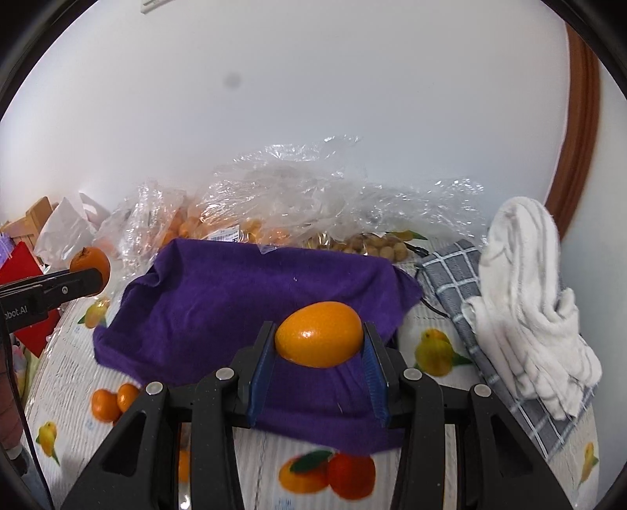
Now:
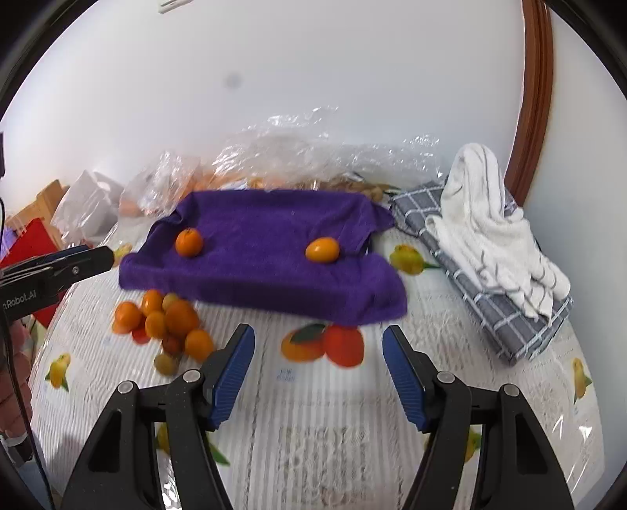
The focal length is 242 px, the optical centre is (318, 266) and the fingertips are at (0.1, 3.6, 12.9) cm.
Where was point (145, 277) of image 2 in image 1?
[118, 362]
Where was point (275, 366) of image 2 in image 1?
[272, 495]
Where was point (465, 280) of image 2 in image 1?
[501, 388]
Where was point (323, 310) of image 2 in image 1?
[331, 441]
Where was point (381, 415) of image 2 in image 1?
out of view
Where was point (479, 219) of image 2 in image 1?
[528, 311]
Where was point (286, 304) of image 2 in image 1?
[286, 430]
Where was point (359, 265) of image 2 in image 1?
[377, 372]
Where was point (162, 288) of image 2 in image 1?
[137, 379]
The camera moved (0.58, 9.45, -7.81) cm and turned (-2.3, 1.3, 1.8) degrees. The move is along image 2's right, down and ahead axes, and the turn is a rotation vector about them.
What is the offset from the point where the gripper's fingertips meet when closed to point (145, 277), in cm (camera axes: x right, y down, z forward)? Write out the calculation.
Match in image 1: (118, 362)
Lens distortion: too large to triangulate
Depth by eye ≈ 26.3 cm
Right of the camera ≈ -23.1 cm
Down from the camera ≈ 1.5 cm
From the fingertips = (right, down, depth) − fingertips = (-23.1, 1.5, 26.3) − (0.1, 3.6, 12.9) = (-23.2, -2.1, 13.4) cm
Is that point where the fingertips would close? no
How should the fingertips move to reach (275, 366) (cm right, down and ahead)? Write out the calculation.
Match in image 1: (272, 495)
Lens distortion: too large to triangulate
Depth by eye ≈ 21.8 cm
Right of the camera ≈ -4.2 cm
Down from the camera ≈ 9.7 cm
From the fingertips = (right, down, depth) − fingertips = (-4.2, 9.7, 21.8) − (0.1, 3.6, 12.9) = (-4.3, 6.1, 8.9) cm
Is that point where the fingertips would close? no
